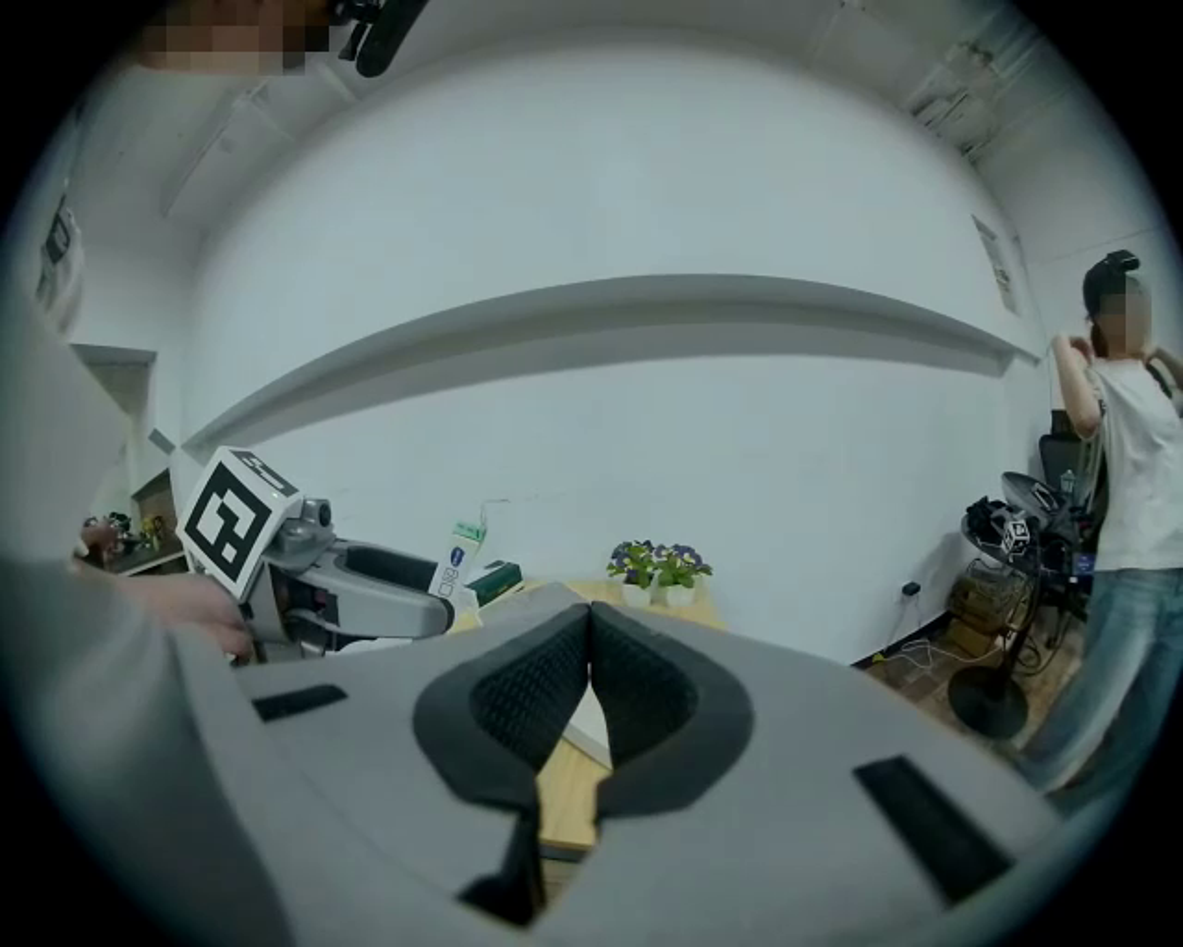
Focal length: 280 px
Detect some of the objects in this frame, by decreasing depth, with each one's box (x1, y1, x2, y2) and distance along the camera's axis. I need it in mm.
- purple flower potted plant: [606, 540, 654, 607]; 583 mm
- purple flower potted plant: [654, 544, 713, 607]; 546 mm

